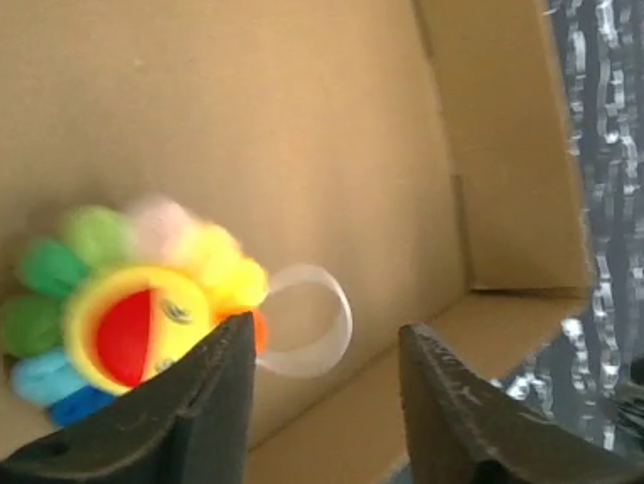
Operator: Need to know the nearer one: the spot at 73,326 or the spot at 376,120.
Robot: the spot at 73,326
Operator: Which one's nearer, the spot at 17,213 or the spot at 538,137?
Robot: the spot at 17,213
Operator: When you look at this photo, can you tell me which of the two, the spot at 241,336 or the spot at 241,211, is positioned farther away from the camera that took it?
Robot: the spot at 241,211
